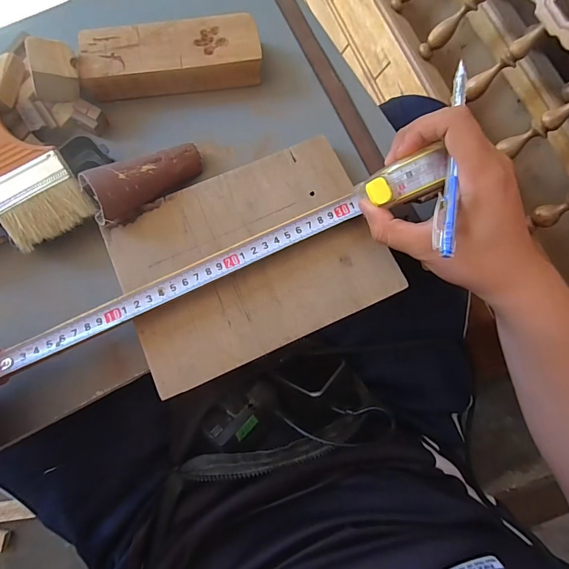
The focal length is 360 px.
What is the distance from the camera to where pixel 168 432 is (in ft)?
1.203

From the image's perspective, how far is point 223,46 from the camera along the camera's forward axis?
0.324 metres

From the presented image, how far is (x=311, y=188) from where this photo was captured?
0.315 metres

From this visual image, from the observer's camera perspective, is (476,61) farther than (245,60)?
Yes

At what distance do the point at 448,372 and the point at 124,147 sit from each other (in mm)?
422

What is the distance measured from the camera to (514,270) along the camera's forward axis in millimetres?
245

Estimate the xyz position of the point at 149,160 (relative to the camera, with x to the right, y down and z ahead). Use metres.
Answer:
(-0.117, -0.108, 0.299)

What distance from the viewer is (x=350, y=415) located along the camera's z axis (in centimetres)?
33.7

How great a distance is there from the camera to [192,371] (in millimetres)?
282

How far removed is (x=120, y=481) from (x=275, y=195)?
1.018 feet

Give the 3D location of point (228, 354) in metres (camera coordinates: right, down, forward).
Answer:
(-0.045, 0.054, 0.286)

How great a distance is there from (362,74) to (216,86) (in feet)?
1.405

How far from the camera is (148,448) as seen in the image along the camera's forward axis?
0.364m

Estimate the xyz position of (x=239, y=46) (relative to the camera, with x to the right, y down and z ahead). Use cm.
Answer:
(-4.3, -22.6, 32.3)

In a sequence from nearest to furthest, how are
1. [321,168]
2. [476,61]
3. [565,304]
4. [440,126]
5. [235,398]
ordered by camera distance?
1. [440,126]
2. [565,304]
3. [321,168]
4. [235,398]
5. [476,61]

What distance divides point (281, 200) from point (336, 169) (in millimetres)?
58

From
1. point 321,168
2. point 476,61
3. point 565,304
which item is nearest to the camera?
point 565,304

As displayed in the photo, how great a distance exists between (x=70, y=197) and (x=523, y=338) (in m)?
0.373

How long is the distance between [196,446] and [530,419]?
30.1cm

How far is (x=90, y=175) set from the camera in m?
0.273

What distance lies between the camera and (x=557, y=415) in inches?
11.77

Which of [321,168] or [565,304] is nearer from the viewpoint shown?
[565,304]

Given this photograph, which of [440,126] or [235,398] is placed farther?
[235,398]
